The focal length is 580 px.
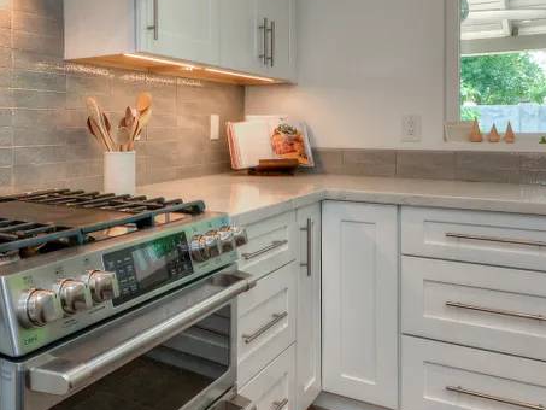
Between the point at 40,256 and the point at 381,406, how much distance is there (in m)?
1.71

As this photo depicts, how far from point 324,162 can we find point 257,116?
0.40 metres

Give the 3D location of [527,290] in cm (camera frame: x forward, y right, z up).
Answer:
(213, 77, -25)

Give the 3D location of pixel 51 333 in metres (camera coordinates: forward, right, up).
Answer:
(0.93, -0.37, -0.21)

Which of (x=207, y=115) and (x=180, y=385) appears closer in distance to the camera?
(x=180, y=385)

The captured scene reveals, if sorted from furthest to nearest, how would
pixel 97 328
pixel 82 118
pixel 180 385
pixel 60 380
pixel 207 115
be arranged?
pixel 207 115 → pixel 82 118 → pixel 180 385 → pixel 97 328 → pixel 60 380

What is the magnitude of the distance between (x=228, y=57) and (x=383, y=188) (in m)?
0.79

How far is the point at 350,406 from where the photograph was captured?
2468 mm

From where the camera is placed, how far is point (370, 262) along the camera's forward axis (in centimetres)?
230

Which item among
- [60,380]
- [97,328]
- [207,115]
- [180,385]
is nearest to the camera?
[60,380]

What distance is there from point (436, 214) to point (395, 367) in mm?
576

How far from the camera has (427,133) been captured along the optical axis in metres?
2.82

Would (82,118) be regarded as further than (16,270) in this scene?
Yes

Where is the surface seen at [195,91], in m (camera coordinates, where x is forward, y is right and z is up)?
(2.61, -0.36, 0.53)

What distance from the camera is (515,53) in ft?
9.08

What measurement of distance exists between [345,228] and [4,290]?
1604mm

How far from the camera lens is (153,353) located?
3.93 ft

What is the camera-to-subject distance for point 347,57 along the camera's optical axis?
291 cm

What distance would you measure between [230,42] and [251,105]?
0.82 meters

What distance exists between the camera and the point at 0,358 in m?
0.90

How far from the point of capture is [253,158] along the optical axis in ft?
9.15

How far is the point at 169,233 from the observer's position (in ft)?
4.16

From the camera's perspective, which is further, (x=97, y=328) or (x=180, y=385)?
(x=180, y=385)
